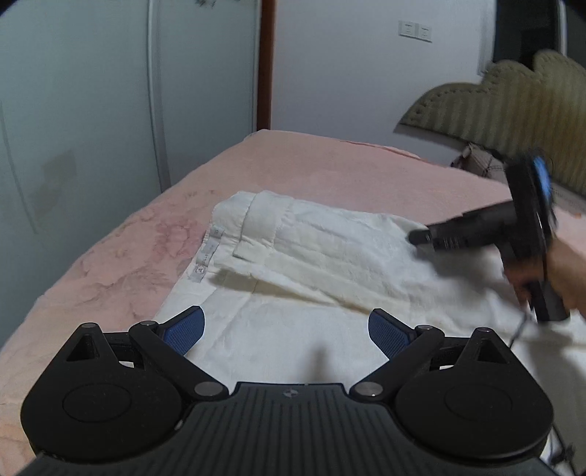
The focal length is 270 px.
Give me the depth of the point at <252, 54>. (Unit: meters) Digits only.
1.230
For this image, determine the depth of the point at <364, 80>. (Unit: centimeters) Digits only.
126.0
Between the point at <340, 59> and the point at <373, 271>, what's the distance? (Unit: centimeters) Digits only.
149.0
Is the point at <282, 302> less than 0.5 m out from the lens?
yes
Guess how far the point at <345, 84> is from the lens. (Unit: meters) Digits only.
1.315
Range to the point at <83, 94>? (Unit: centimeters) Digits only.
45.5
